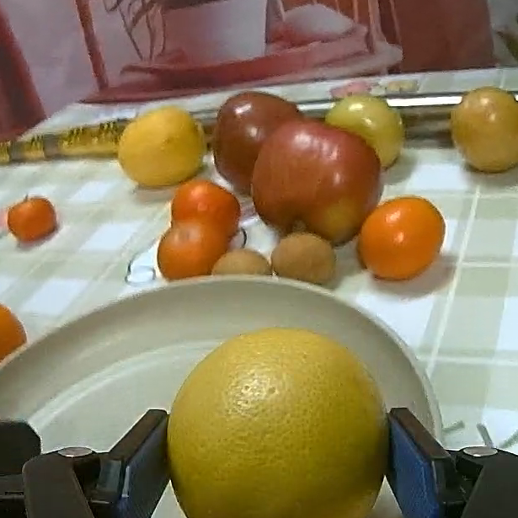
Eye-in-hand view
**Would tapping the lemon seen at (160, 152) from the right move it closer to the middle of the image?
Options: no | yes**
no

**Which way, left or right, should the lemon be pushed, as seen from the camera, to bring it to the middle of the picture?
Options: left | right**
right

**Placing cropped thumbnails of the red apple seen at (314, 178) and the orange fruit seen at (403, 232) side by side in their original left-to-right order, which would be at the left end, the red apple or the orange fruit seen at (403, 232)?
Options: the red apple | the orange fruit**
the red apple

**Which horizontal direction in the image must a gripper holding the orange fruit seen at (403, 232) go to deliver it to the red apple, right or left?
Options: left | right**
left

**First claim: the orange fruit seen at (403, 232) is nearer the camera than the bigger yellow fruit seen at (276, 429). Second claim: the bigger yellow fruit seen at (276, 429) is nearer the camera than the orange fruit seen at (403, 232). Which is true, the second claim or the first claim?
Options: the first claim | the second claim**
the second claim

